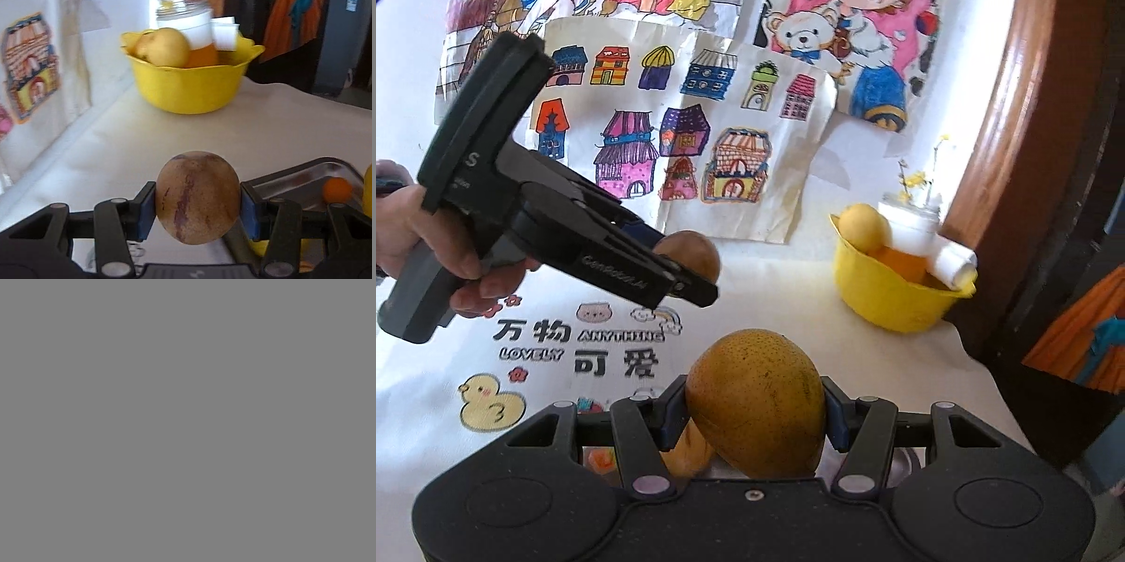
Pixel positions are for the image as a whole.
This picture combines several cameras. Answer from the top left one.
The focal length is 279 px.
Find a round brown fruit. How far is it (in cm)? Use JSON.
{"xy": [197, 196], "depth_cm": 12.7}
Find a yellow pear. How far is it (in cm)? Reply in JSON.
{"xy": [163, 47], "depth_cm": 32.5}
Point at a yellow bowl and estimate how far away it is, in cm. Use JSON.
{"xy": [190, 85], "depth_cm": 36.5}
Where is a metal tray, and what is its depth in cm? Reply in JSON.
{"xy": [300, 180], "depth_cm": 30.8}
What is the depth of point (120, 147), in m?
0.36
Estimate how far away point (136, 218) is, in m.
0.11
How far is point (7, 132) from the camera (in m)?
0.23
